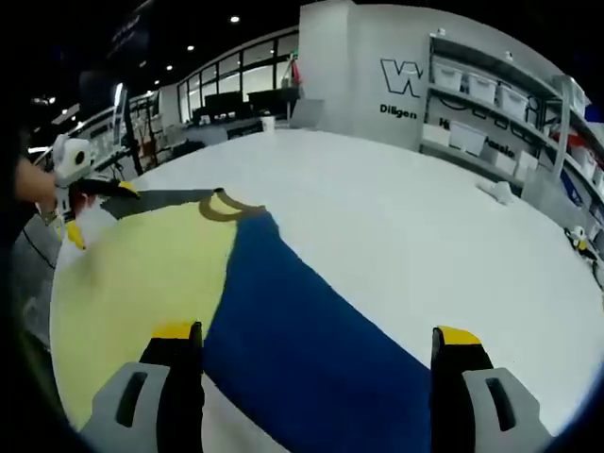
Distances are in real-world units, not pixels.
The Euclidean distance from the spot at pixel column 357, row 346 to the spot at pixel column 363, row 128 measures two hundred sixty-three centimetres.
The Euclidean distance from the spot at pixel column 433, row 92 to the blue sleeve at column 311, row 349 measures two hundred fifty-eight centimetres.
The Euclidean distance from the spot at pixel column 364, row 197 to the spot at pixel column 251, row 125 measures two hundred twenty-eight centimetres.
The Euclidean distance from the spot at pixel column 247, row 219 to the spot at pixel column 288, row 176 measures eighteen centimetres.
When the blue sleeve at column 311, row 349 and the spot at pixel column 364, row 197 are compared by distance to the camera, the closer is the blue sleeve at column 311, row 349.
